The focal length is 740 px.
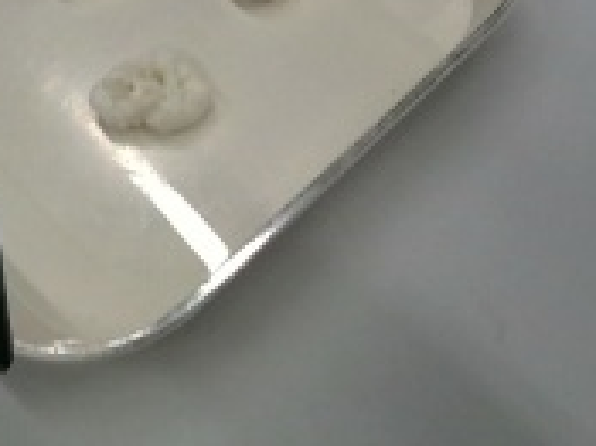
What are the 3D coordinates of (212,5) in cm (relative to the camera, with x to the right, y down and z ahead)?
(-2.2, -5.6, 18.5)

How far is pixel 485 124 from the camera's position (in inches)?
6.70

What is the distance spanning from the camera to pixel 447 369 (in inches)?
5.74

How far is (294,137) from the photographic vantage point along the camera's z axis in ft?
0.548

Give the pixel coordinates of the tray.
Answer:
[287,137]

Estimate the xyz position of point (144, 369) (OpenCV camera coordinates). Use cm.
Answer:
(-3.0, 2.9, 14.8)

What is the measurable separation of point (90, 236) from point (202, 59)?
0.168ft

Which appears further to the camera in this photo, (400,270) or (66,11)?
(66,11)

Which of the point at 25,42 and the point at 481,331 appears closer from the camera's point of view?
the point at 481,331

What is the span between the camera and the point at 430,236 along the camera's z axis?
0.520 ft

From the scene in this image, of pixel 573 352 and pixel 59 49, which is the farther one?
pixel 59 49

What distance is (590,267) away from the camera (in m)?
0.154

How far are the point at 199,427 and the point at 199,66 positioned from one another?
0.084 meters

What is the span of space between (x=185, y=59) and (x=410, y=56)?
0.054m

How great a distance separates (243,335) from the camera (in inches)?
5.93

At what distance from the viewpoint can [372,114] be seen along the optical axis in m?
0.169

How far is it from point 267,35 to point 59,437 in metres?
0.102

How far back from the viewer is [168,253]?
0.156 metres
